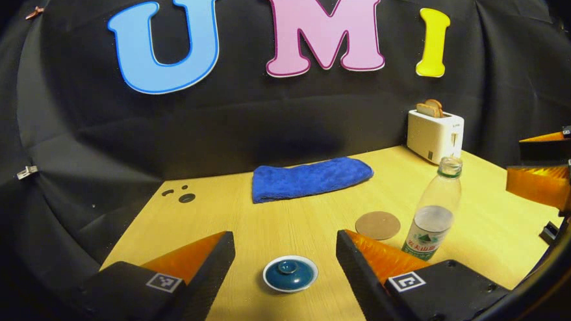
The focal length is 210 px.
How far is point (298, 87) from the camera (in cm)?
53.7
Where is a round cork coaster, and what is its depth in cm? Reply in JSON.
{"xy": [375, 225], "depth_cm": 36.4}
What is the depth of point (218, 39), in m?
0.44
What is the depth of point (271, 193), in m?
0.52
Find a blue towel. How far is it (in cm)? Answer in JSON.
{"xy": [280, 183], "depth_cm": 55.9}
